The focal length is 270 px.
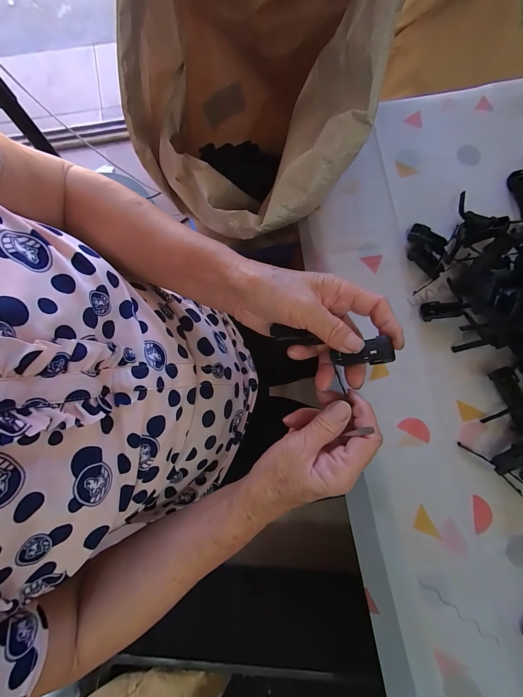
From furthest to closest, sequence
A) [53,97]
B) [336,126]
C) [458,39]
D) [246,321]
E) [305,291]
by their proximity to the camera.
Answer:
[53,97]
[458,39]
[336,126]
[246,321]
[305,291]

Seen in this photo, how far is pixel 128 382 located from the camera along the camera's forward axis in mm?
228

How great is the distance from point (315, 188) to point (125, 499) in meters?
0.37

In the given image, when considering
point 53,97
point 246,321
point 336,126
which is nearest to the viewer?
point 246,321

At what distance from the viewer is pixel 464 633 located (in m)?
0.27

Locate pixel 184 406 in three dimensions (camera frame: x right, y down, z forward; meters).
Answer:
(-0.077, 0.058, 0.271)

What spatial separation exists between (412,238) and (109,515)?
0.43 metres

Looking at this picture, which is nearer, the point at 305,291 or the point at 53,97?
the point at 305,291

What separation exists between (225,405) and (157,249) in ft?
0.59

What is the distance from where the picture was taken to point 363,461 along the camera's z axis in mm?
207

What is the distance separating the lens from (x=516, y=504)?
301 mm

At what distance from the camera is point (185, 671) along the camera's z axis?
518 millimetres

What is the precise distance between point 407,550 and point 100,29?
1852 millimetres

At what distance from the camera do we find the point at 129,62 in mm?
322

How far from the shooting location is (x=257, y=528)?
23.1 cm

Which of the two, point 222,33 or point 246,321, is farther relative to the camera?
point 222,33

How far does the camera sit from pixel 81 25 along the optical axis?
43.35 inches

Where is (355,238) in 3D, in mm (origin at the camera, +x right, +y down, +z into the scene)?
(119, -139, 344)

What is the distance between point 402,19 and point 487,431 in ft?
2.36

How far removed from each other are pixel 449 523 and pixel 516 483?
0.09 meters

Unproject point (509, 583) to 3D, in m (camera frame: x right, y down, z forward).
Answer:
(0.261, 0.248, 0.286)

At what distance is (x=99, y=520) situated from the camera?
0.21 metres

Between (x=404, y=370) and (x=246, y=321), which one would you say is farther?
(x=404, y=370)
